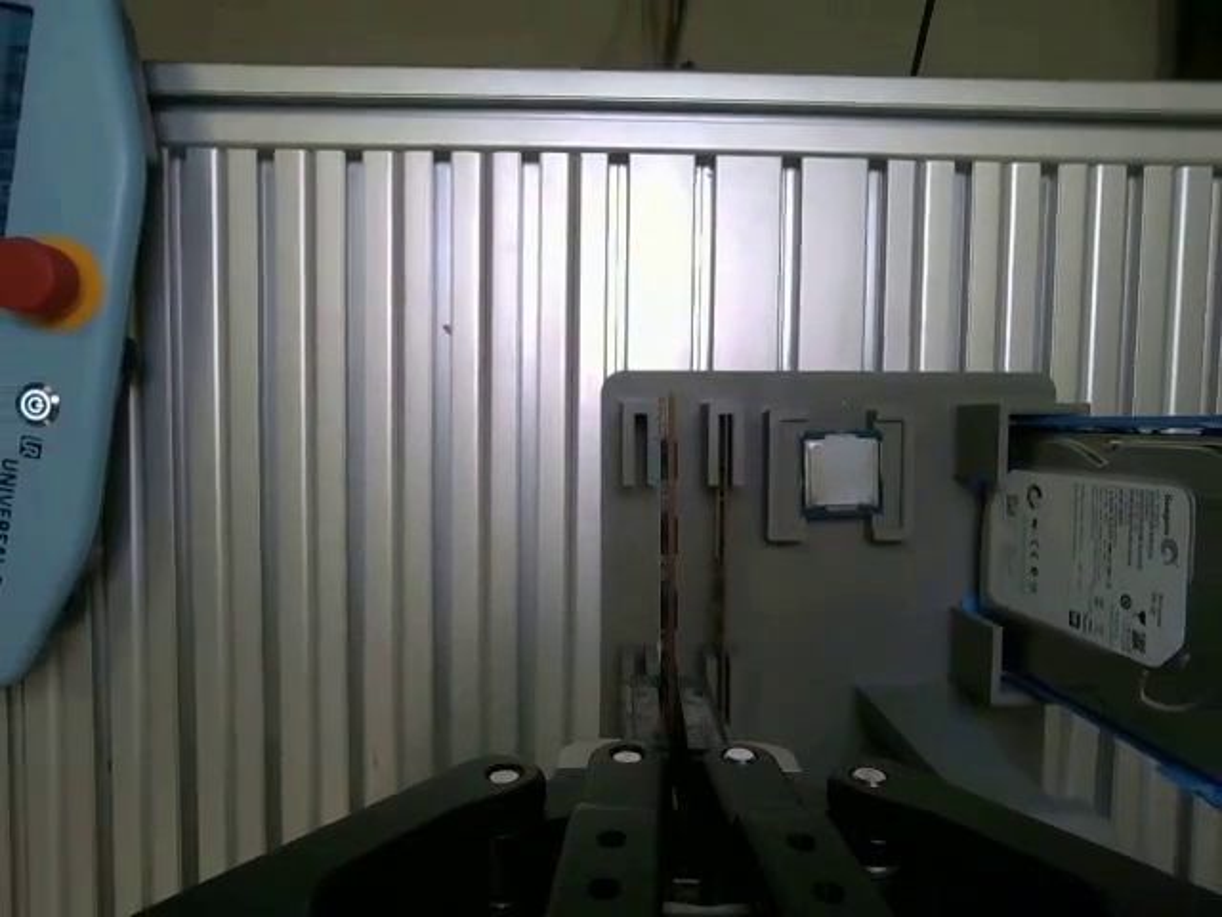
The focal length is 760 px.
Give the depth of the square silver processor chip at [837, 459] relative to the camera. [inches] Roughly is fine.

13 in.

Determine whether the square silver processor chip at [837, 459] is wider than 3 in.

No.

